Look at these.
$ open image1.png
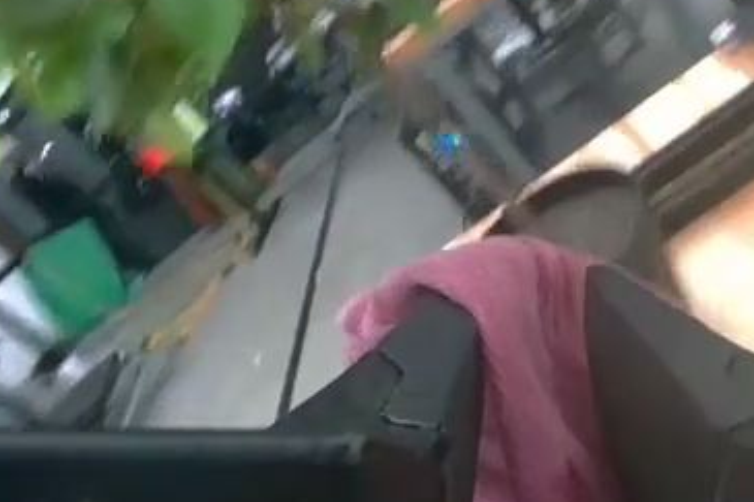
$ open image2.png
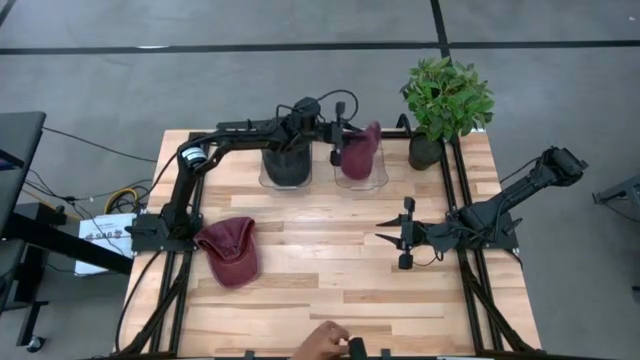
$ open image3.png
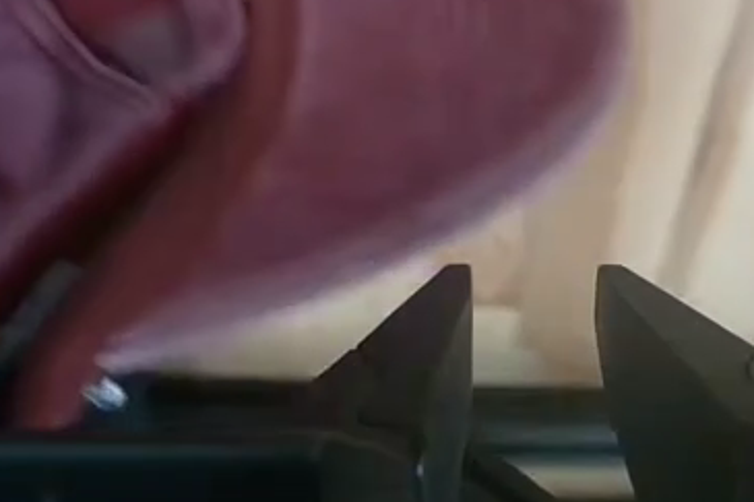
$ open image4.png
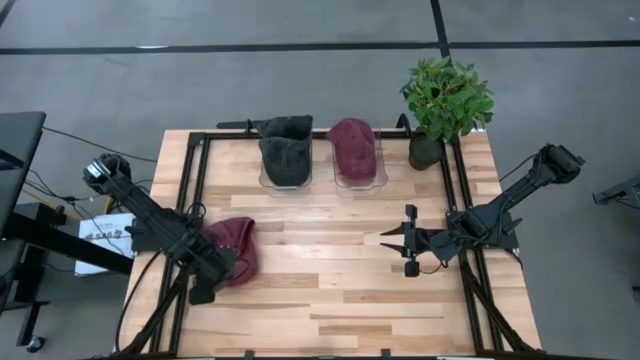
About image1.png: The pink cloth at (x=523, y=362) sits 0.02 m from the gripper's fingertips.
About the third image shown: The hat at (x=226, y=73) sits 0.09 m from the gripper's fingertips.
